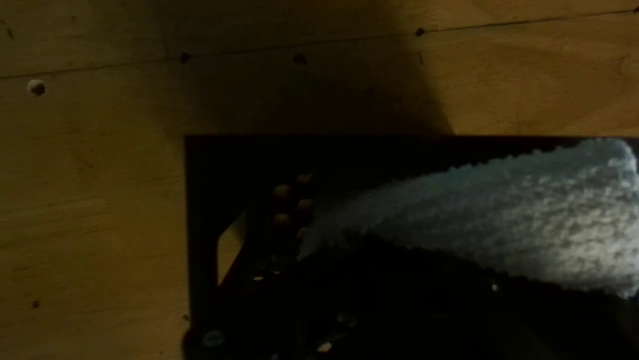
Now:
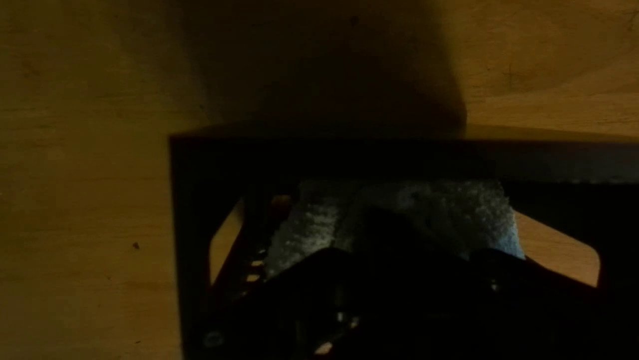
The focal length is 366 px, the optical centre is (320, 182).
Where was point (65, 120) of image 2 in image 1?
[116, 205]
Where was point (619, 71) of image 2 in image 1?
[617, 109]
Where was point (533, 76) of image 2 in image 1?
[539, 122]
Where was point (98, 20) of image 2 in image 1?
[144, 115]
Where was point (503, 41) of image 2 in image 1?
[507, 94]
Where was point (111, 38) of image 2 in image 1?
[156, 129]
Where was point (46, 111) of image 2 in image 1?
[99, 199]
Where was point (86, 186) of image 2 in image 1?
[137, 264]
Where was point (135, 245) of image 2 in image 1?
[184, 316]
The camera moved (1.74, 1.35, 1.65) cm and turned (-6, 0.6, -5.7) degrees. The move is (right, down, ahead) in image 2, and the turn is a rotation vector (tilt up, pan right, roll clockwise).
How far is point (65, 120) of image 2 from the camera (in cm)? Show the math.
Same point in image 1: (116, 205)
Lens distortion: small
Without the rotation = (116, 205) rotated by (6, -0.6, 5.7) degrees = (111, 146)
Disparity in x = 111 - 65 = 46 px
Pixels from centre = 111 - 320 = -209 px
Depth = (focal length · move right - pixels from centre · move ahead) / disparity = (366 · 1.74 - (-209) · 1.65) / 46 = (636.84 - (-344.85)) / 46 = 981.69 / 46 = 21.3 cm
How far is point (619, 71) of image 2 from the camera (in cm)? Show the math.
Same point in image 1: (617, 109)
Lens distortion: small
Without the rotation = (617, 109) rotated by (6, -0.6, 5.7) degrees = (625, 100)
Disparity in y = 100 - 71 = 29 px
Pixels from centre = 100 - 182 = -82 px
Depth = (focal length · move down - pixels from centre · move ahead) / disparity = (366 · 1.35 - (-82) · 1.65) / 29 = (494.1 - (-135.3)) / 29 = 629.4 / 29 = 21.7 cm
